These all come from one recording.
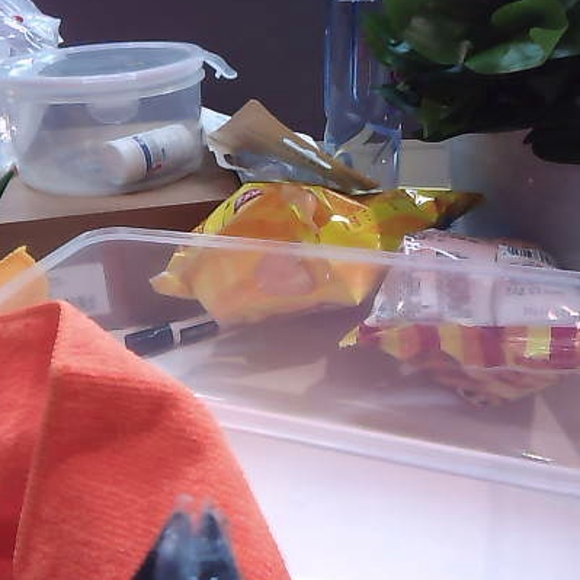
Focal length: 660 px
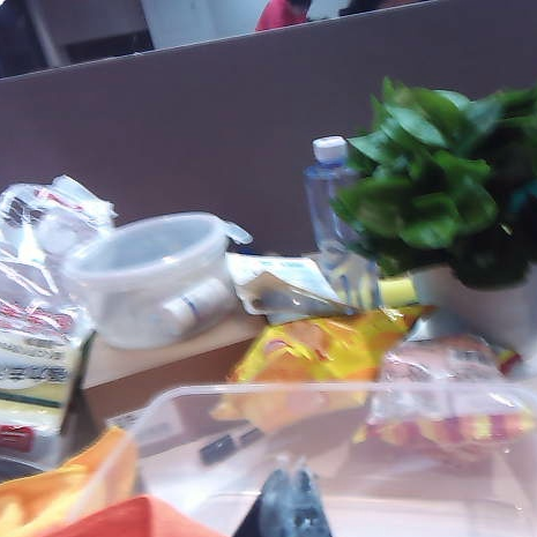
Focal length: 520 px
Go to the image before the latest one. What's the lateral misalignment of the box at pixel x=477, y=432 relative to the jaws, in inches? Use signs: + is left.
-4.9
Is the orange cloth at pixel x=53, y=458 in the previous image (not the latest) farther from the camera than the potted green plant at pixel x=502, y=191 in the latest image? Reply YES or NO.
NO.
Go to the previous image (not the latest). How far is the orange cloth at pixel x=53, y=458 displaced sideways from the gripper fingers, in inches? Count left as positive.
1.8
